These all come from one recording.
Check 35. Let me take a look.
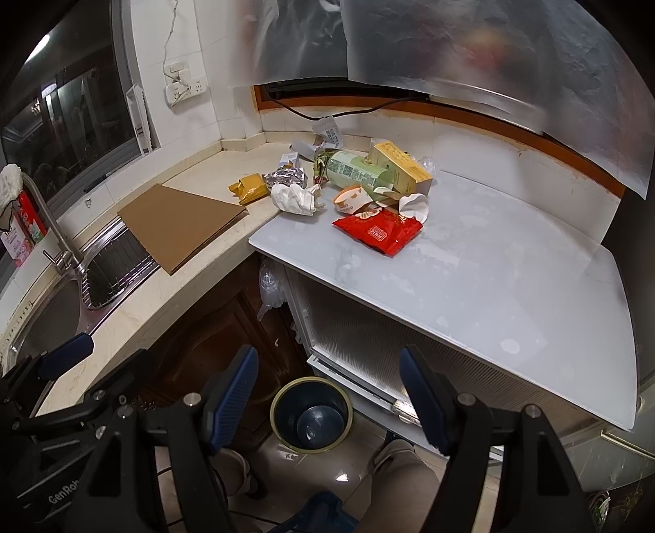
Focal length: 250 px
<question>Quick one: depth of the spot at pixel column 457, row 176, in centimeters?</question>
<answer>45.0</answer>
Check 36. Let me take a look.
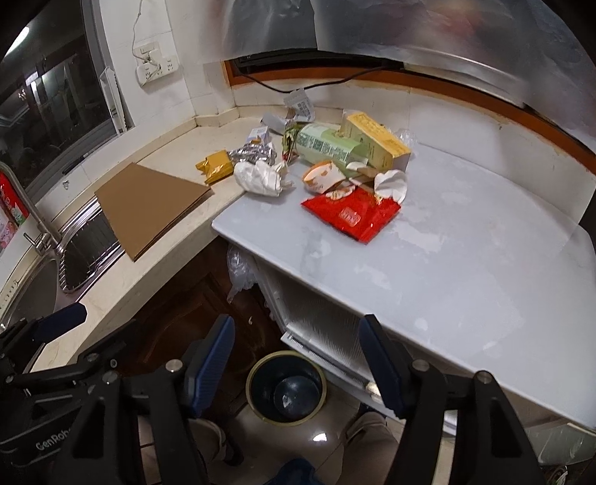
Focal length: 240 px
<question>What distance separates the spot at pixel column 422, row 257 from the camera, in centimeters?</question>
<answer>22.4</answer>
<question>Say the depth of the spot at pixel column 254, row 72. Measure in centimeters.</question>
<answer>54.4</answer>
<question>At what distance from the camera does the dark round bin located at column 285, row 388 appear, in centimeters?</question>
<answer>77.3</answer>
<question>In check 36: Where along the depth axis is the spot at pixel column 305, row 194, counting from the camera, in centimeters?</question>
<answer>32.3</answer>
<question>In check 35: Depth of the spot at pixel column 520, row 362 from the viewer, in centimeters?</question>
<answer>18.3</answer>
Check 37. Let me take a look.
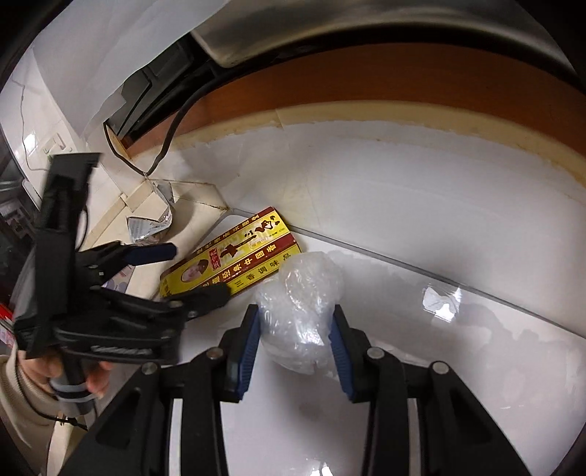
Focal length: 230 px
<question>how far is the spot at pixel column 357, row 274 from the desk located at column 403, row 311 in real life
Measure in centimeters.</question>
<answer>4.6</answer>
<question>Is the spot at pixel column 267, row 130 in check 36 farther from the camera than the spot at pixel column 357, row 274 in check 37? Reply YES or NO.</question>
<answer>YES</answer>
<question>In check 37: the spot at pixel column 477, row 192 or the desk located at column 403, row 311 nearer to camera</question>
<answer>spot at pixel column 477, row 192</answer>
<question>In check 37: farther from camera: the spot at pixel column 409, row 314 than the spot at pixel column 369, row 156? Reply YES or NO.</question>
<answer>YES</answer>
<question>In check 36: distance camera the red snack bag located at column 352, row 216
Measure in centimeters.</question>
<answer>25.2</answer>
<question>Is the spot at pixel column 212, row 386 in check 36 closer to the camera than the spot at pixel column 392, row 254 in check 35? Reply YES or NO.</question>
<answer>YES</answer>
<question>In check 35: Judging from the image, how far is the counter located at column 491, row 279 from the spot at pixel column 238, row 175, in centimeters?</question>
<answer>55.7</answer>
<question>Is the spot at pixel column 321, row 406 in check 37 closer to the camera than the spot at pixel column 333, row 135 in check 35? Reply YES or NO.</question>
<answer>YES</answer>
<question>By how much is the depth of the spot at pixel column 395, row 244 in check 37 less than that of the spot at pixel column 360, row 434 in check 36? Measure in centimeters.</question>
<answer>32.3</answer>
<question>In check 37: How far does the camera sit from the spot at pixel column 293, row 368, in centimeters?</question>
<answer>12.7</answer>
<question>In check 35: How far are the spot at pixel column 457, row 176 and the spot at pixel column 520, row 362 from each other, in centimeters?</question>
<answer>41.3</answer>
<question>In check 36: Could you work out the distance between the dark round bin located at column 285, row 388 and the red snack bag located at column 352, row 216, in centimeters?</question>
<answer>78.6</answer>
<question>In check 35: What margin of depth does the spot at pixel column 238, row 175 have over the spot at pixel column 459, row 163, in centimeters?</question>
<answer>10.4</answer>
